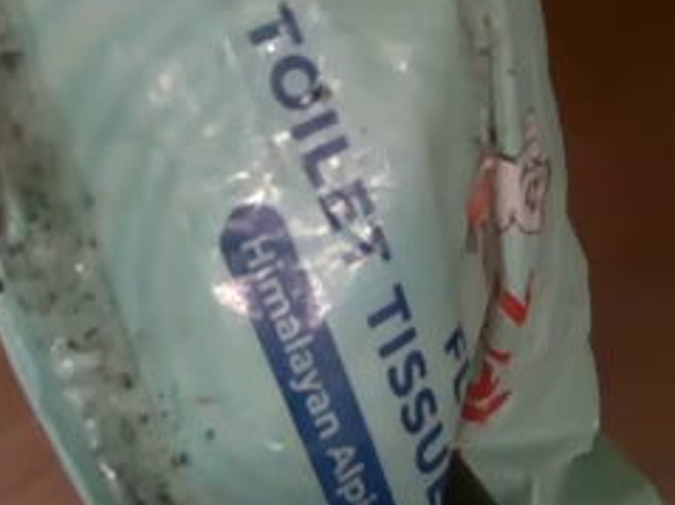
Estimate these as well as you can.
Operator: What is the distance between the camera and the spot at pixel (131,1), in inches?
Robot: Looks like 2.4 in.
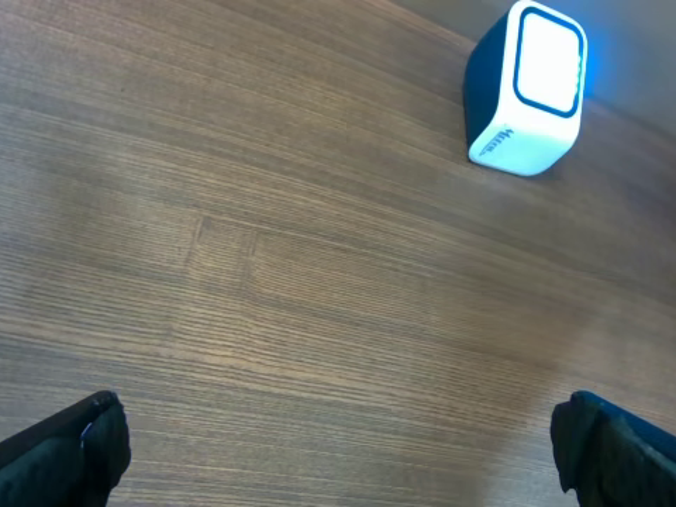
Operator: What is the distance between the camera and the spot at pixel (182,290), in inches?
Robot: Looks like 11.2 in.
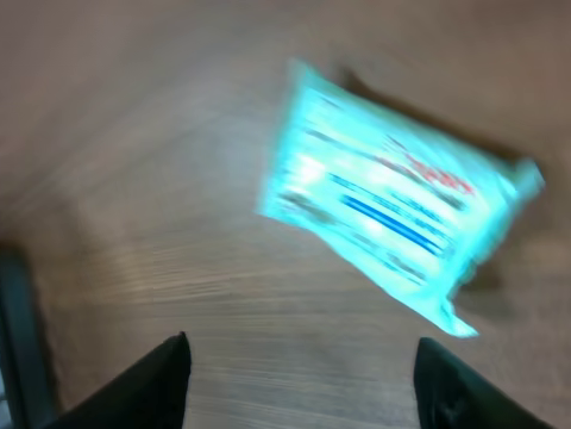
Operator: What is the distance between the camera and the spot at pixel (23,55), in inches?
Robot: Looks like 16.1 in.
